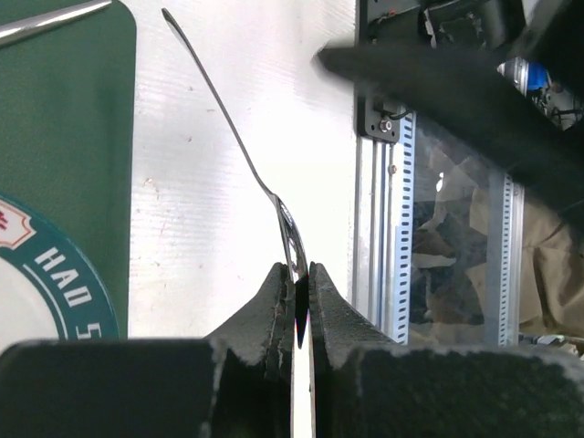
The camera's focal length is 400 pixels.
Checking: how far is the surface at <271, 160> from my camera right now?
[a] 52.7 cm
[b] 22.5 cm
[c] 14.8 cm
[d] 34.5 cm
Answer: d
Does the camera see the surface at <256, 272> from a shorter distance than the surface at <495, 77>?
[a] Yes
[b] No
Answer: b
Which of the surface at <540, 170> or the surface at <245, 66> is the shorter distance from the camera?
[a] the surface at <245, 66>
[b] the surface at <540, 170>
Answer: b
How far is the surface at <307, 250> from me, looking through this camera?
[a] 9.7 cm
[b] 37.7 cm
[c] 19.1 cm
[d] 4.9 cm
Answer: b
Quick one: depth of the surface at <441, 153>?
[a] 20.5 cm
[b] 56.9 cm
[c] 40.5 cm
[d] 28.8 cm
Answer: b
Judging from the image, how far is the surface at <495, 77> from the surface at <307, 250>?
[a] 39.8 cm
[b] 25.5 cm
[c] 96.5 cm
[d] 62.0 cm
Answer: b
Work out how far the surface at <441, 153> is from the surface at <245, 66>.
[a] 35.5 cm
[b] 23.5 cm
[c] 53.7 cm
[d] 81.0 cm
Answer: a
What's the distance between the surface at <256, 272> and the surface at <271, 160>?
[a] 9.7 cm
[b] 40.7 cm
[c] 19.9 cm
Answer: a
